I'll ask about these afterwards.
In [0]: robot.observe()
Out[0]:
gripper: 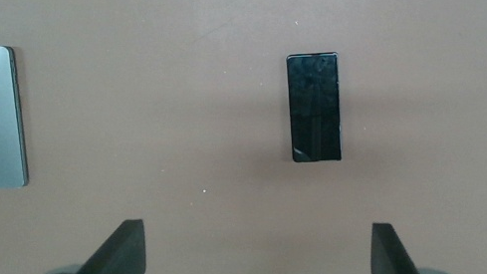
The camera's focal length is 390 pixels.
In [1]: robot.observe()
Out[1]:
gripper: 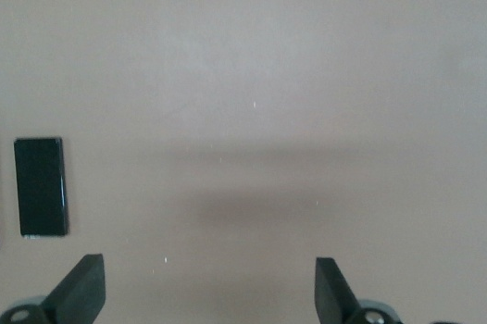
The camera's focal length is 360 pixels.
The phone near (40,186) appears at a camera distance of 0.551m.
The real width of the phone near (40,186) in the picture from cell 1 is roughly 0.078m.
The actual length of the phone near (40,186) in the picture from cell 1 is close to 0.157m.
